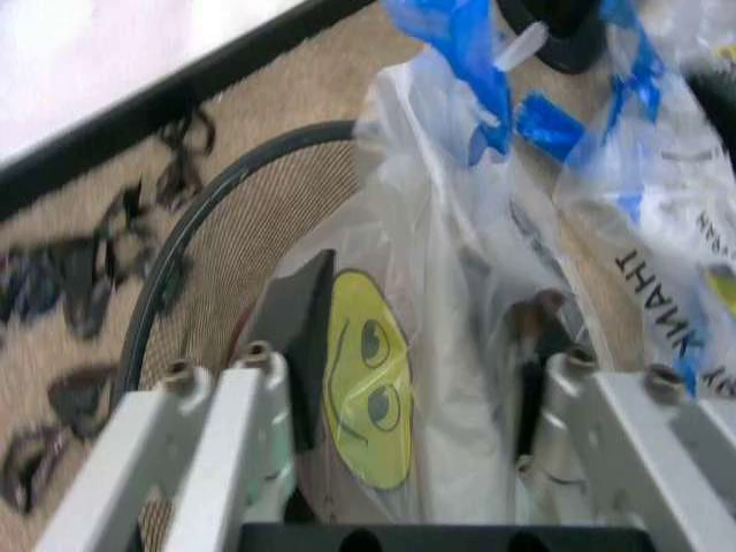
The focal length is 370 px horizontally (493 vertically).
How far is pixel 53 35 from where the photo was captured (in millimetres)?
345

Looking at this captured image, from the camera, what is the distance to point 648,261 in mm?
493

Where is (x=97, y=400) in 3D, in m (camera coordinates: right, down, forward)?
(-0.280, 0.094, 0.382)

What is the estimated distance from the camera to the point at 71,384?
38.2cm

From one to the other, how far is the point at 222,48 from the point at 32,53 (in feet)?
0.643

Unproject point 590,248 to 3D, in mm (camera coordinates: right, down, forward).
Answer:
(325, -33, 546)

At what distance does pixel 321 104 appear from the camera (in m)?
0.551

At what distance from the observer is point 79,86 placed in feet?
1.271

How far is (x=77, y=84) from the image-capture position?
0.385m

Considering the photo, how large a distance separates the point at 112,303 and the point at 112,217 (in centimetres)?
8.1

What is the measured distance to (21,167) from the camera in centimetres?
39.2

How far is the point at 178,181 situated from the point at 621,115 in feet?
1.912

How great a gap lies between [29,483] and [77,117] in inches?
11.13

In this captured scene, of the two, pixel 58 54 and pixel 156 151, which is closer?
pixel 58 54

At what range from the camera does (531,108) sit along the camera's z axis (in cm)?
57.1

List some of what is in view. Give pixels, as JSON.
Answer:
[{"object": "garbage bag", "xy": [449, 289]}]

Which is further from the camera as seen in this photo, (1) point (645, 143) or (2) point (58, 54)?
(1) point (645, 143)
